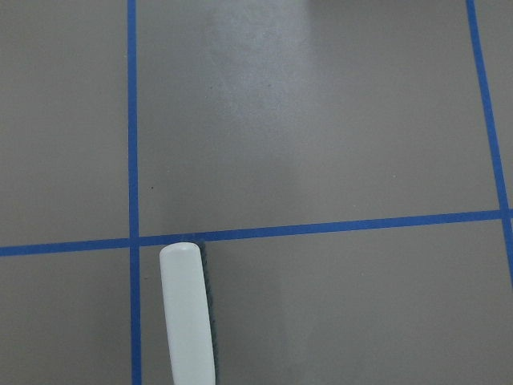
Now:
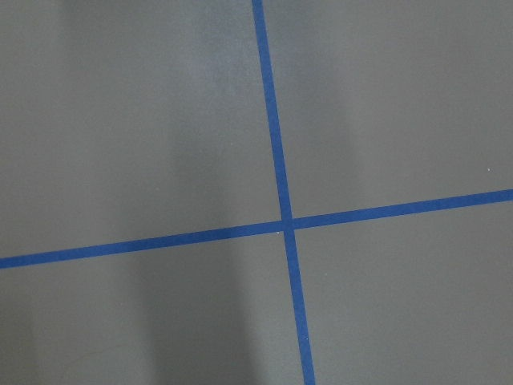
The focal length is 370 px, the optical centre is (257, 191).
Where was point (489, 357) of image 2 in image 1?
out of view
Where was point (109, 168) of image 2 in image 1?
[350, 156]
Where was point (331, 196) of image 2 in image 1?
out of view
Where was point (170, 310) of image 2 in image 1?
[404, 282]
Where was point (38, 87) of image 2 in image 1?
[287, 83]
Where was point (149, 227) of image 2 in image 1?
[385, 208]
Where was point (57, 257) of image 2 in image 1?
[303, 230]
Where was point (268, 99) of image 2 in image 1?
[485, 109]
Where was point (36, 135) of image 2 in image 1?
[285, 124]
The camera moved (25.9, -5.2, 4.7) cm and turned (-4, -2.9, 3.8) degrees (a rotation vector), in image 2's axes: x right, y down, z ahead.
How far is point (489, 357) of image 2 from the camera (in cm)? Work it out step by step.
Same point in image 1: out of view, so can't triangulate
Estimated depth ≈ 32.5 cm
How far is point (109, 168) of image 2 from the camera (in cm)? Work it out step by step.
Same point in image 1: (350, 156)
Lens distortion: small
Without the rotation = (350, 156) rotated by (4, 2.9, -3.8) degrees = (368, 122)
Shift in x = 368 − 109 = 259 px
Pixels from centre = 368 − 257 = 111 px
Depth = (focal length × move right − pixels from centre × move ahead) ÷ shift = (370 × 25.9 − 111 × 4.7) ÷ 259 = (9583 − 521.7) ÷ 259 = 9061.3 ÷ 259 = 35.0 cm
